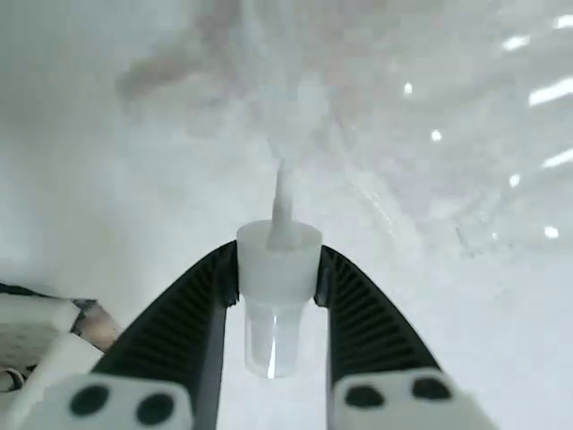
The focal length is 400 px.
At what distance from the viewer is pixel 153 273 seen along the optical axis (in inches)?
8.33

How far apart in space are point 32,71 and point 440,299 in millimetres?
207

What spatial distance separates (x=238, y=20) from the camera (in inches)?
6.04

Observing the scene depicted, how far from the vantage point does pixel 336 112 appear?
0.535ft

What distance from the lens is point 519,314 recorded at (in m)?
0.20

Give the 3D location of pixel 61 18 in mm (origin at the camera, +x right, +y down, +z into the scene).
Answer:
(-92, -77, 158)

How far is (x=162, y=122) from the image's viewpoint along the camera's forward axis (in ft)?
0.57

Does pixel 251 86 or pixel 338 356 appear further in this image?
pixel 251 86

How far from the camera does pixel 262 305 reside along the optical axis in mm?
128

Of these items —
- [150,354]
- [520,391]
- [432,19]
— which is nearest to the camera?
[150,354]

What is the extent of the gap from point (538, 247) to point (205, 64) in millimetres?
163

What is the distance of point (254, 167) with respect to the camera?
179 millimetres

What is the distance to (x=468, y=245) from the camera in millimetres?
182

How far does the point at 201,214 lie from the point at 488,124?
0.425 feet

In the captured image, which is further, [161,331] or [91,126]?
[91,126]

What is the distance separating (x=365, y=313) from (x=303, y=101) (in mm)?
94

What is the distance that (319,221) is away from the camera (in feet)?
0.61

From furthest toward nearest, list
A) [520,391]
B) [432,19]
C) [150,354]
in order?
[520,391], [432,19], [150,354]

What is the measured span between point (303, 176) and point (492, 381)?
0.492ft

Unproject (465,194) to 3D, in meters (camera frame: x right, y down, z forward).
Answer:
(0.072, -0.009, 0.172)

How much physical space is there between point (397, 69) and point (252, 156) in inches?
2.71

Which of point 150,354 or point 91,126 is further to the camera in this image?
point 91,126

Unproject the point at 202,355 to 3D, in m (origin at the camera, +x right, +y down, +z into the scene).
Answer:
(-0.021, 0.031, 0.090)
